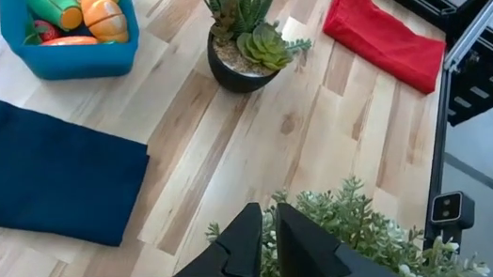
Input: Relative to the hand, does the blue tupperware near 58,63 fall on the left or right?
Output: Left, I think.
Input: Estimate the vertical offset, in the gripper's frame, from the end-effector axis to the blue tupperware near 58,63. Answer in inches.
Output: It's 1.9 in up in the gripper's frame.
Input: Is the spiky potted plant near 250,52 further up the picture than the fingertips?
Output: Yes.
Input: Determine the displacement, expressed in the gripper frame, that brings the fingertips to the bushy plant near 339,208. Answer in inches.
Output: It's 2.3 in right, 1.9 in down and 4.0 in forward in the gripper's frame.
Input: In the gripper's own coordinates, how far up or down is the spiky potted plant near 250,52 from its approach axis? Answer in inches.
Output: The gripper should go 2.3 in up.
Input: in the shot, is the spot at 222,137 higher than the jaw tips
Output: Yes.
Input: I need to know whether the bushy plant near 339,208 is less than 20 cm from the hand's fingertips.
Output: yes
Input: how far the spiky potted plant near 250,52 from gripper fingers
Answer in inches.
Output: Something like 11.9 in.
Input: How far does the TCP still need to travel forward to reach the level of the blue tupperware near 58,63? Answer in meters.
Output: 0.243 m more.
